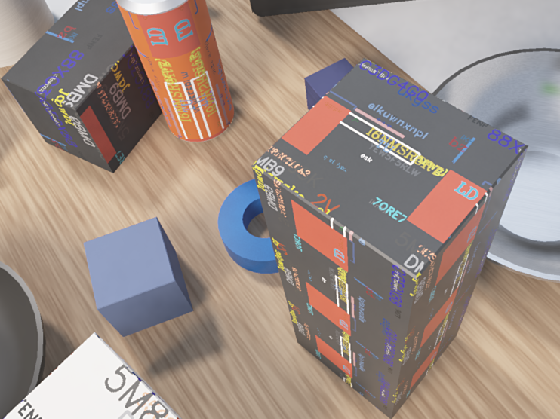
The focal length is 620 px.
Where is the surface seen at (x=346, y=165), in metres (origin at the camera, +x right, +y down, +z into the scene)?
(0.024, -0.016, 0.220)

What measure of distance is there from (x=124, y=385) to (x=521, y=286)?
0.247m

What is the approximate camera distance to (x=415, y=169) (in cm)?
21.6

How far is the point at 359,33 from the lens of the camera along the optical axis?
1.718 ft

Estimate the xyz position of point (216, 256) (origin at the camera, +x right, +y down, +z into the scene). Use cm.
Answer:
(-4.3, 3.2, 42.8)

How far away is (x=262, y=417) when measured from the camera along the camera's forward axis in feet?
1.210

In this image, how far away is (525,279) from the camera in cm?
39.5

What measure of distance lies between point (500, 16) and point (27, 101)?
37.9 centimetres

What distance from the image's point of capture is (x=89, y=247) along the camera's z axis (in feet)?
1.267

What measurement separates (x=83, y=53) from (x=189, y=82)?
82 millimetres

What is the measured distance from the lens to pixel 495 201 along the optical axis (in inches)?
8.95

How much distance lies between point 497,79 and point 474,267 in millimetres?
205

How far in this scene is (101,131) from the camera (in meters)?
0.442

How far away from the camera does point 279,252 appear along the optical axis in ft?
0.912

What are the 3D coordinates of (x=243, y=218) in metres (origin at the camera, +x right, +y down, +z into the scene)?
(-0.025, 0.006, 0.423)

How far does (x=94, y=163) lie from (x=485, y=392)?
0.319 m

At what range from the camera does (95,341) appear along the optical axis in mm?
321

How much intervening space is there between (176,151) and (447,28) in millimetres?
245
